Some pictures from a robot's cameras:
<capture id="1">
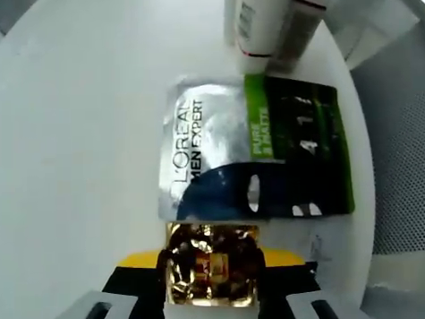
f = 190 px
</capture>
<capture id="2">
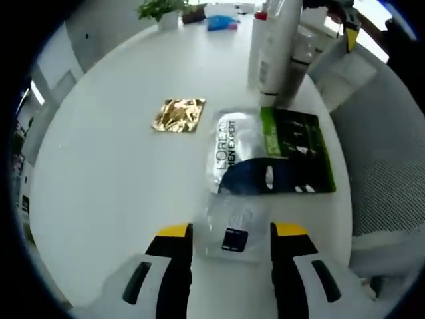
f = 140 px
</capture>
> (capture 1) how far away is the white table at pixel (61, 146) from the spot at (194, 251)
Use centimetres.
The spot at (194, 251) and the white table at pixel (61, 146) are 15.5 centimetres apart.
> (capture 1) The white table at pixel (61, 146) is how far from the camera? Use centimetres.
Seen from the camera, the white table at pixel (61, 146) lies at a depth of 14.0 centimetres.
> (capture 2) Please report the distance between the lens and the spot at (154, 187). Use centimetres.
The distance from the camera to the spot at (154, 187) is 14.6 centimetres.
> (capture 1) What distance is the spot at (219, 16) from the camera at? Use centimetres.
From where the picture was taken, the spot at (219, 16) is about 18.1 centimetres away.
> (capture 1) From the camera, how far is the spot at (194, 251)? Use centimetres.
Measured from the camera, the spot at (194, 251) is 11.9 centimetres away.
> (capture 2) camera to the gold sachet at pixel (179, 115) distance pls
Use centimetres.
Along the camera's viewing axis, the gold sachet at pixel (179, 115) is 18.6 centimetres out.
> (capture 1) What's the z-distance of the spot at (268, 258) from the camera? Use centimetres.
The camera is separated from the spot at (268, 258) by 8.7 centimetres.
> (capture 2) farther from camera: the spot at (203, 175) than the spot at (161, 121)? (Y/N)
N
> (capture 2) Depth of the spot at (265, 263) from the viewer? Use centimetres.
The depth of the spot at (265, 263) is 10.2 centimetres.
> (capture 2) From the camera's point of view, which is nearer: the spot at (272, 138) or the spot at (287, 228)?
Looking at the spot at (272, 138) and the spot at (287, 228), what sits nearer the lens is the spot at (287, 228).
